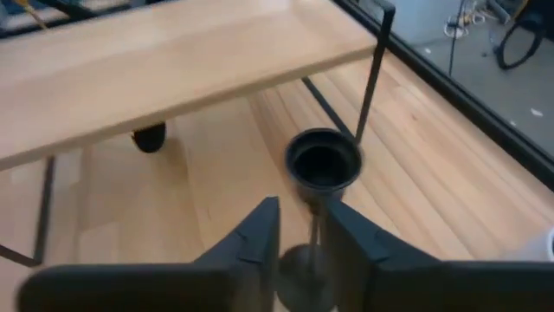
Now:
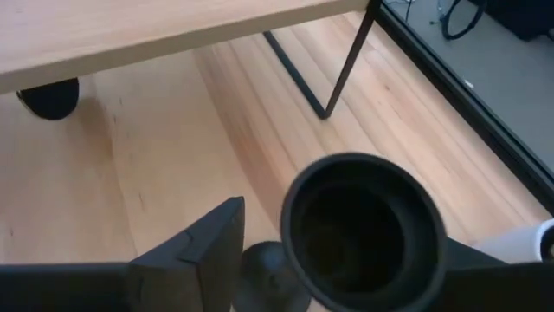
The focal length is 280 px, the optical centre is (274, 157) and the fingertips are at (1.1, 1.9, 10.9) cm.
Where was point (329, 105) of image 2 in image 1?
[357, 132]
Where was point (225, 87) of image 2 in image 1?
[272, 124]
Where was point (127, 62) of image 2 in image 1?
[197, 109]
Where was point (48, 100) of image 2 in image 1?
[147, 139]
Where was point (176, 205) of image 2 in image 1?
[233, 216]
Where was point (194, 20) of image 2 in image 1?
[247, 76]
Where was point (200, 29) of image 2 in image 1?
[248, 81]
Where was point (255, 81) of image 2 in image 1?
[297, 118]
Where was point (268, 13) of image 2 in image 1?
[300, 66]
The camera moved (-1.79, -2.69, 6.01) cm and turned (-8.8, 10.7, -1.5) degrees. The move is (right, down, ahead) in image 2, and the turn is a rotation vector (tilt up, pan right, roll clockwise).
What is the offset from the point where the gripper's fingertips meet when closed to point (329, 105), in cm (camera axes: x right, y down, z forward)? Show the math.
In image 1: (357, 132)
Lens distortion: small
Without the rotation = (357, 132) rotated by (8.8, -10.7, 1.5) degrees = (305, 91)
Disparity in x = 305 - 329 = -24 px
Pixels from centre = 305 - 274 = 31 px
Depth = (focal length * move right - pixels from centre * move ahead) / disparity = (280 * (-1.79) - 31 * 6.01) / (-24) = (-501.2 - 186.31) / (-24) = -687.51 / (-24) = 28.6 cm
Right of the camera = (x - centre x) * depth / focal length = (329 - 274) * 28.6 / 280 = 5.6 cm
Down from the camera = (y - centre y) * depth / focal length = (105 - 157) * 28.6 / 280 = -5.3 cm
From the fingertips = (right, down, depth) - fingertips = (5.6, -5.3, 28.6) - (1.1, 1.9, 10.9) = (4.5, -7.2, 17.7) cm
Between the fingers? no
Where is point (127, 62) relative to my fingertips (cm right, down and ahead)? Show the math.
In image 1: (197, 109)
Lens distortion: small
Without the rotation = (197, 109) rotated by (8.8, -10.7, 1.5) degrees = (134, 55)
Disparity in x = 134 - 127 = 7 px, too small to triangulate
Depth: about 15.0 cm
Right of the camera = (x - centre x) * depth / focal length = (127 - 274) * 15.0 / 280 = -7.9 cm
Down from the camera = (y - centre y) * depth / focal length = (62 - 157) * 15.0 / 280 = -5.1 cm
From the fingertips = (right, down, depth) - fingertips = (-7.9, -5.1, 15.0) - (1.1, 1.9, 10.9) = (-9.0, -7.0, 4.1) cm
Between the fingers? no
